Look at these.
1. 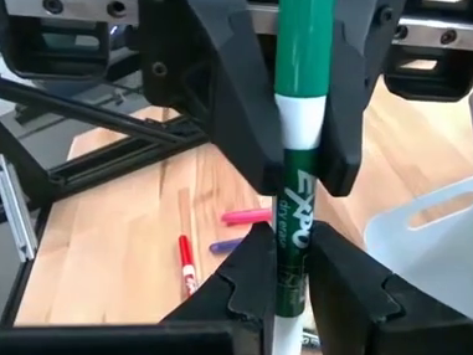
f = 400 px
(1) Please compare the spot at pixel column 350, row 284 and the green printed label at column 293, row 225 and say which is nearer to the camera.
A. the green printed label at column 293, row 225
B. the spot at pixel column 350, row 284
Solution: B. the spot at pixel column 350, row 284
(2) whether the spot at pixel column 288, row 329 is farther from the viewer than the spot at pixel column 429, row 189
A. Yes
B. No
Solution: B. No
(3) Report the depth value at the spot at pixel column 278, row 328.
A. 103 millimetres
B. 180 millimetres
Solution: A. 103 millimetres
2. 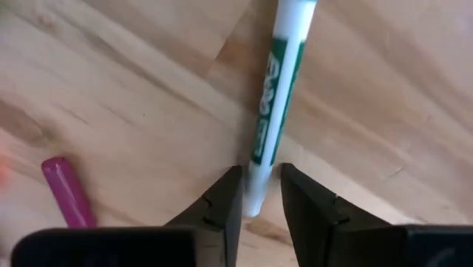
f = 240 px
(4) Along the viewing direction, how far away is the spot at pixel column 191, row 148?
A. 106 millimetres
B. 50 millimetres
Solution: A. 106 millimetres
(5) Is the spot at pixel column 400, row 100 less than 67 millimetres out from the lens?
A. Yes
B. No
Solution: B. No
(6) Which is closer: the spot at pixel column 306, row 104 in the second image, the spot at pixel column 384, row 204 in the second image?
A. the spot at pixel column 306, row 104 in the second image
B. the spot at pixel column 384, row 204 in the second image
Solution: A. the spot at pixel column 306, row 104 in the second image
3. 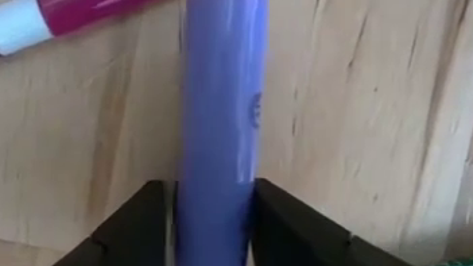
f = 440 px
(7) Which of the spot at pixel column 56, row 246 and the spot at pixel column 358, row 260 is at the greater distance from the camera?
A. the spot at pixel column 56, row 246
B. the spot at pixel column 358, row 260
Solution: A. the spot at pixel column 56, row 246
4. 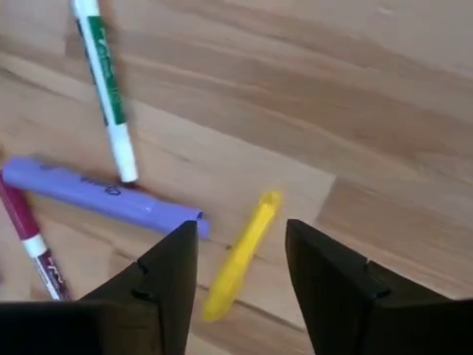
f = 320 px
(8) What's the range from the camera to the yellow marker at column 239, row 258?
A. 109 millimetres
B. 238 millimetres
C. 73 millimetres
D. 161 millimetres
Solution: D. 161 millimetres
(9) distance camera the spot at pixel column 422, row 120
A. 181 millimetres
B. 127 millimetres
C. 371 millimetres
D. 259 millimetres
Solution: B. 127 millimetres
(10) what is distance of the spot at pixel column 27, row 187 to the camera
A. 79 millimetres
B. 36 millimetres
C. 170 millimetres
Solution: C. 170 millimetres
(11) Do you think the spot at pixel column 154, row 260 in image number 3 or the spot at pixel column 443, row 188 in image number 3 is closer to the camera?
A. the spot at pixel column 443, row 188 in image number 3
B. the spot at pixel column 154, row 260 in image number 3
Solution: B. the spot at pixel column 154, row 260 in image number 3
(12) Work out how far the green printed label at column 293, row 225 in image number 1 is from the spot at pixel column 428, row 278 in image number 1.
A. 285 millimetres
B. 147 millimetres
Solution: A. 285 millimetres
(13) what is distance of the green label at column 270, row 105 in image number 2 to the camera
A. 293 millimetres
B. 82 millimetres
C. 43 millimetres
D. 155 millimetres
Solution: B. 82 millimetres
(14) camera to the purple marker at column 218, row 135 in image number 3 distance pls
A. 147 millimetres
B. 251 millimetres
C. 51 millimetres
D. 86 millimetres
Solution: D. 86 millimetres
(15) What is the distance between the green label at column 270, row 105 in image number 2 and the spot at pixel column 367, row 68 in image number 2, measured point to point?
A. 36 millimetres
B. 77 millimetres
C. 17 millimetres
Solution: A. 36 millimetres
